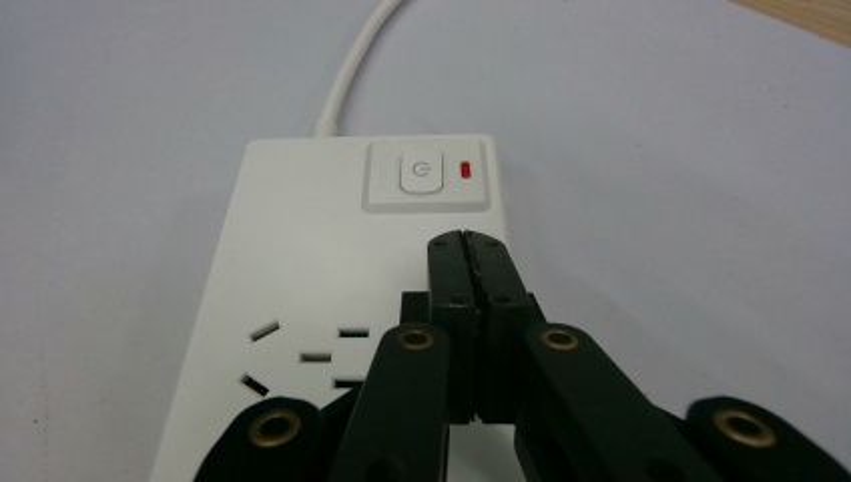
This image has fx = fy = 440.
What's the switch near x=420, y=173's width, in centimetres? 1.3
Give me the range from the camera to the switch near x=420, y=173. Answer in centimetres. 13.5
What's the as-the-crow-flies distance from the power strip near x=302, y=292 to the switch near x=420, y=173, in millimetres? 50
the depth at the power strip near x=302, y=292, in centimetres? 11.7
